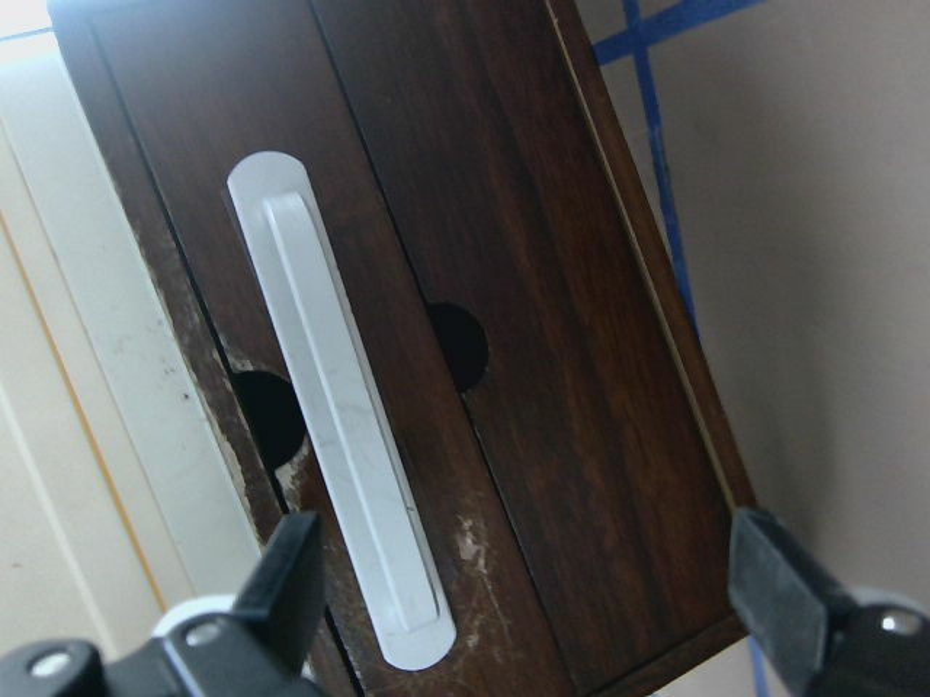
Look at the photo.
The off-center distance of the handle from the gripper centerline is 5.9cm to the left.
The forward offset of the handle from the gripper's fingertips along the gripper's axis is 7.3cm.
